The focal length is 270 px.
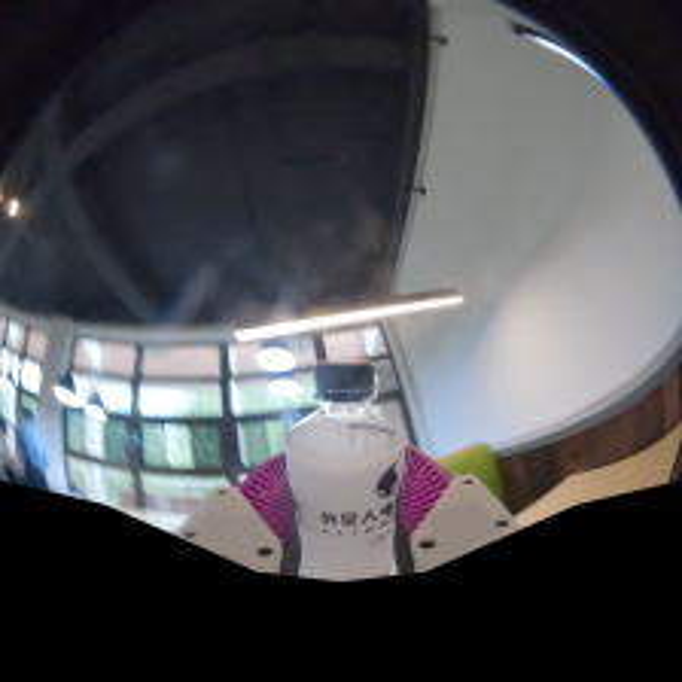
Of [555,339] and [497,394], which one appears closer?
[555,339]

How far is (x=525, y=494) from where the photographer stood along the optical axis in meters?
1.042

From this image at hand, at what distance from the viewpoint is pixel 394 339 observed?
3633 mm

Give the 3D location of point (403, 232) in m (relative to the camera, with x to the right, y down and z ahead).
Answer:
(0.624, -1.095, 2.535)

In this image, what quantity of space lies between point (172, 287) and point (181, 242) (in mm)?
702

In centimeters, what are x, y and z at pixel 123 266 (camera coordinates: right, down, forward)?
(-225.0, -75.0, 192.3)

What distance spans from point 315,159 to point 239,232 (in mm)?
993

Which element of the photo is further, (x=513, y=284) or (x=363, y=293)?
(x=363, y=293)

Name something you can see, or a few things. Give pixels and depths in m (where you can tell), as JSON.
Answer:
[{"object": "white wall", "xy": [564, 245]}, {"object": "clear plastic water bottle", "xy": [345, 473]}, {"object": "long strip light", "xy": [345, 315]}, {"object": "dark ceiling", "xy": [214, 153], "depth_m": 1.463}]

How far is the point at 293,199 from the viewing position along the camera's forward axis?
6.807 feet

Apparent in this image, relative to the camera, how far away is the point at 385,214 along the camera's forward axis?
7.900 ft

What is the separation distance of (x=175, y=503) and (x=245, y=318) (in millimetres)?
2692

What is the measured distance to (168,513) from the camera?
86.26 inches

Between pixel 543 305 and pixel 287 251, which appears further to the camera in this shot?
pixel 287 251

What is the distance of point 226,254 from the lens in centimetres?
242.2

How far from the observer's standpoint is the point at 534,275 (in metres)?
1.108

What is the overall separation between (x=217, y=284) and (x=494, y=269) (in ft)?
8.910

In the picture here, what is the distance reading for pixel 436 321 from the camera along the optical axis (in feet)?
7.821
